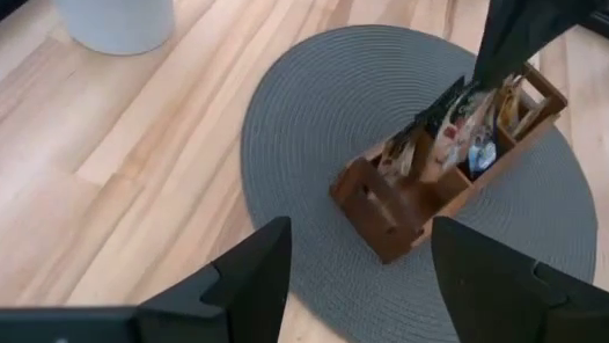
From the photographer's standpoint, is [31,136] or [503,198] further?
[503,198]

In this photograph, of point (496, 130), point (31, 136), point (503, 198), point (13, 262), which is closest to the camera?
point (13, 262)

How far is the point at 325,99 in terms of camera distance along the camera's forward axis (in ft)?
1.218

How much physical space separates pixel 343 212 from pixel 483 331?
24.2 centimetres

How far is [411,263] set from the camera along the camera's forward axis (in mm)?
308

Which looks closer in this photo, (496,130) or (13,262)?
(13,262)

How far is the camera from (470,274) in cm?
8.0

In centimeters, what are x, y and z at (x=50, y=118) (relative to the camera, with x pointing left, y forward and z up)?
(19.7, 30.4, 4.1)

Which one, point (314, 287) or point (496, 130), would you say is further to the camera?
point (496, 130)

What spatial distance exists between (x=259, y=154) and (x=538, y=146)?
0.314 metres

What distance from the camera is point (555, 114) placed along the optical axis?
1.173 feet

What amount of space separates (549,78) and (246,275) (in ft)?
1.793

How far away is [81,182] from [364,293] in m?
0.227

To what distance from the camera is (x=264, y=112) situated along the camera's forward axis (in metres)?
0.347

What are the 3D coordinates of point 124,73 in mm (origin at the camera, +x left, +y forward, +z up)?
(157, 338, 86)

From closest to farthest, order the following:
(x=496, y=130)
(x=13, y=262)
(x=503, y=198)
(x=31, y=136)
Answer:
(x=13, y=262) < (x=31, y=136) < (x=496, y=130) < (x=503, y=198)

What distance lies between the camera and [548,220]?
36.0 centimetres

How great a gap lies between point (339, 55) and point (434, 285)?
0.826ft

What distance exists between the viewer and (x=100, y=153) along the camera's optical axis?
299 mm

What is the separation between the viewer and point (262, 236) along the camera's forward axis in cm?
9.0

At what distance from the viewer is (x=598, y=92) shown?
48.6 centimetres

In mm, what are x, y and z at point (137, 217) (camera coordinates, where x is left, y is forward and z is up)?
(122, 282, -34)
